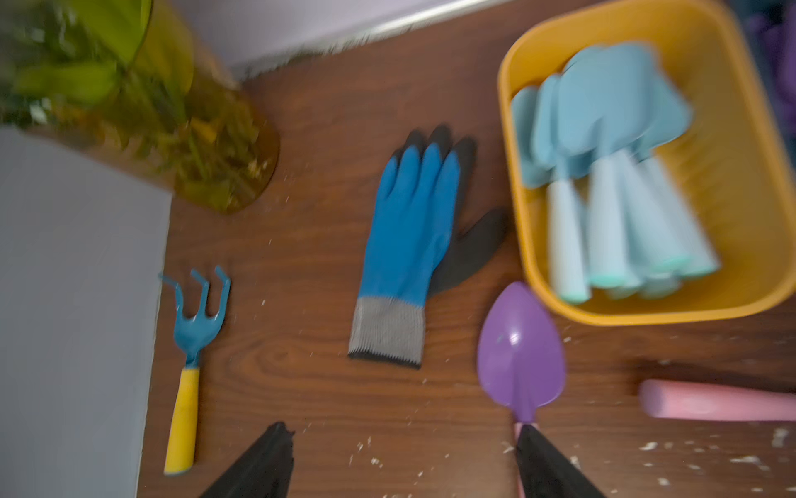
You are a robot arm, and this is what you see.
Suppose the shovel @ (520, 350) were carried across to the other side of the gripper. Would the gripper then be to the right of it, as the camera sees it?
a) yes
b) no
a) yes

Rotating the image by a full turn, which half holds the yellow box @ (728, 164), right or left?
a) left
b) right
b) right

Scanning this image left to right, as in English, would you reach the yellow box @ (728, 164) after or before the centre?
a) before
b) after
b) after

